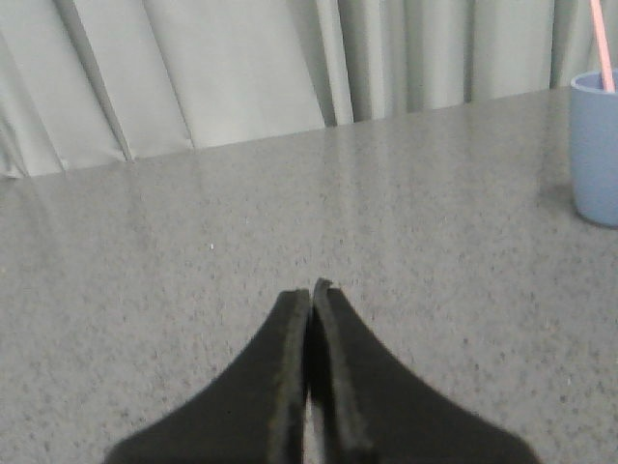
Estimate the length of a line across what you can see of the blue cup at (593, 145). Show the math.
True span ≈ 11.1 cm
Endpoints: (593, 72), (593, 221)
Span in pixels = 221 - 72 = 149 px
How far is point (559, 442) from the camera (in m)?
0.205
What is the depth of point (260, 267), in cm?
36.7
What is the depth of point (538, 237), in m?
0.352
